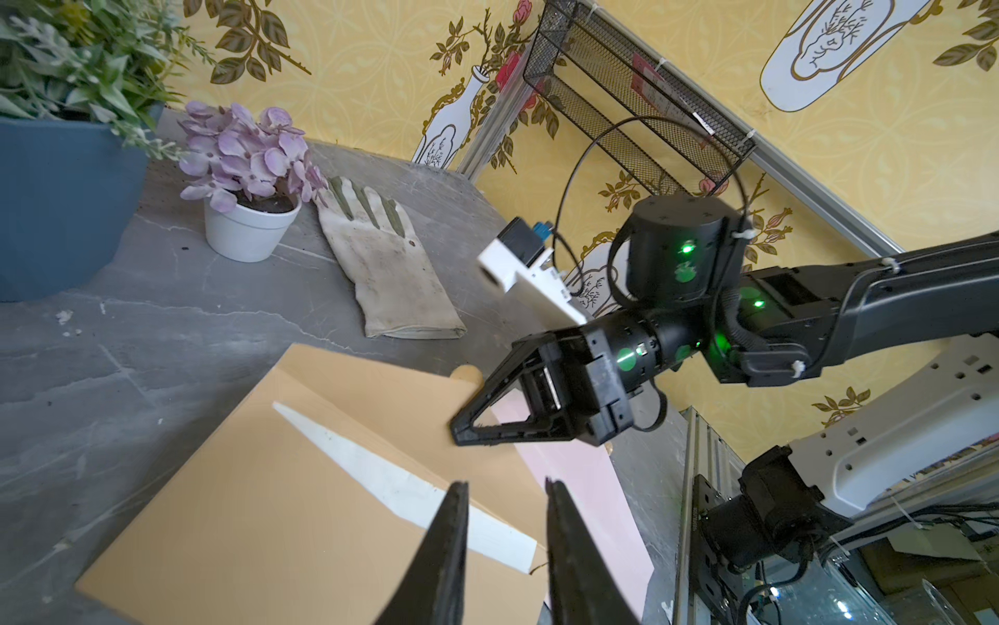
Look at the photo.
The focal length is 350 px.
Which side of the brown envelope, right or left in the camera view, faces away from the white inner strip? Left
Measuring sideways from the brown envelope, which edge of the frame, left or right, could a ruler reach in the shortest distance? Left
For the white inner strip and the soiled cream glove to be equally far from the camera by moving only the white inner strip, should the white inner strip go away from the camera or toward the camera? Away from the camera
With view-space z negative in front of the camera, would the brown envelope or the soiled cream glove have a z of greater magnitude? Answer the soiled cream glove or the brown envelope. The soiled cream glove
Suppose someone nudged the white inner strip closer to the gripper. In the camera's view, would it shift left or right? Right
